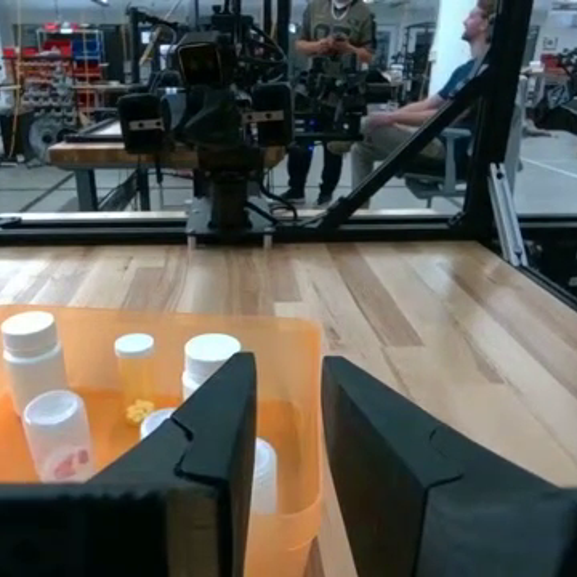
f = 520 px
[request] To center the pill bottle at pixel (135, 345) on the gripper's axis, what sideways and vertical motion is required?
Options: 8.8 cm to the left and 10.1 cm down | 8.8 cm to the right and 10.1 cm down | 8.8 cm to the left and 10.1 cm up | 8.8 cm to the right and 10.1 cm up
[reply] 8.8 cm to the left and 10.1 cm down
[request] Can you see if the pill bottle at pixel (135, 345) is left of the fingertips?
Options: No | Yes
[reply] Yes
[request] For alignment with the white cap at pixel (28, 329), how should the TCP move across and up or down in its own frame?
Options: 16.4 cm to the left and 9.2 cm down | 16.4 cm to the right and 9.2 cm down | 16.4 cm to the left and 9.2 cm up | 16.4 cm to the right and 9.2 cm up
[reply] 16.4 cm to the left and 9.2 cm down
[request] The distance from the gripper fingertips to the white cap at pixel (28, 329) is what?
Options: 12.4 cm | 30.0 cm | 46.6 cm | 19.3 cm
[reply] 30.0 cm
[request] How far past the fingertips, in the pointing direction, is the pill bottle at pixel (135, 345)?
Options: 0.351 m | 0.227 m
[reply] 0.227 m
